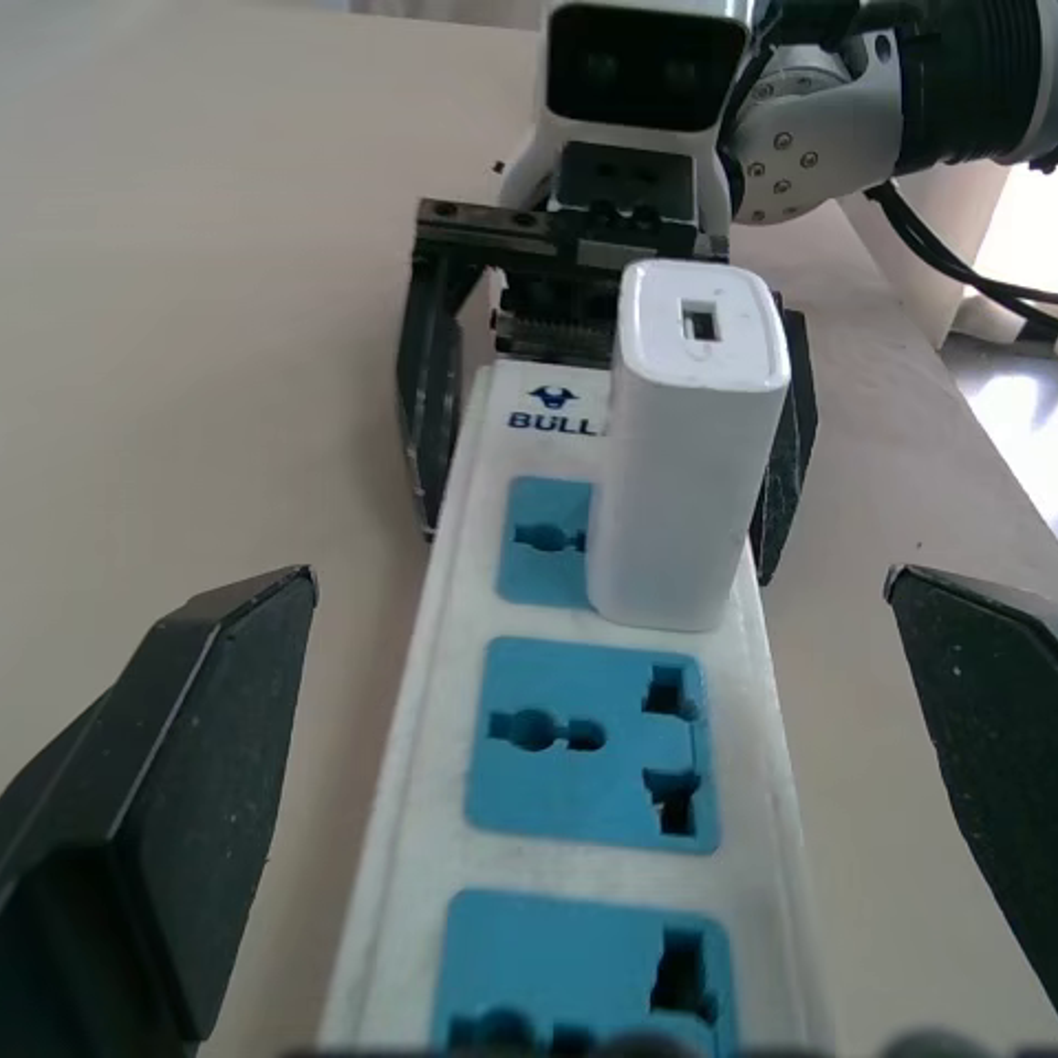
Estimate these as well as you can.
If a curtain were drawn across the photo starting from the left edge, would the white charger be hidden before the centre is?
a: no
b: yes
a
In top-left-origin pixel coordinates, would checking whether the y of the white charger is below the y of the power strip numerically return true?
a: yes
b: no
a
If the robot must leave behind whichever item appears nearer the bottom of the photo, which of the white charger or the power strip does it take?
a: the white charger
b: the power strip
a
